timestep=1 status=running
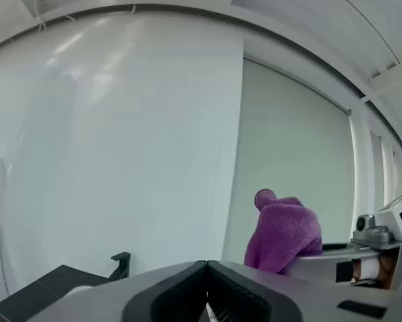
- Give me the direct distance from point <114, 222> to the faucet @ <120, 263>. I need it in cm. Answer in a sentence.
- That's roughly 21.9 centimetres.
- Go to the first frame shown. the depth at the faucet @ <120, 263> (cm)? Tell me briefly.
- 56.2 centimetres, roughly.
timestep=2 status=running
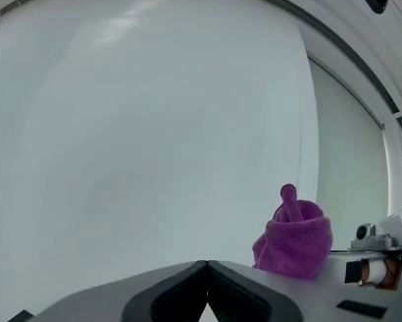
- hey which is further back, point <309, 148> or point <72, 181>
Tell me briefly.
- Point <309, 148>, I'd say.
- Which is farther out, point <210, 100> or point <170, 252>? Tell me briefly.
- Probably point <210, 100>.
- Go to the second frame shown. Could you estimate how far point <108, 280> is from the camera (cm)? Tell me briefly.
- 26.9 centimetres from the camera.
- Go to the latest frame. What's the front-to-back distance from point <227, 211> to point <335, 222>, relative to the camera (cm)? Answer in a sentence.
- Depth difference is 28.5 centimetres.
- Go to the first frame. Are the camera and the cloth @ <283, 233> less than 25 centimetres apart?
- yes
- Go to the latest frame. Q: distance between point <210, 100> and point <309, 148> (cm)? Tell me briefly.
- Roughly 40.2 centimetres.
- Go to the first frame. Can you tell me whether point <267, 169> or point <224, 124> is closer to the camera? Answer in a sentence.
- Pretty sure it's point <224, 124>.
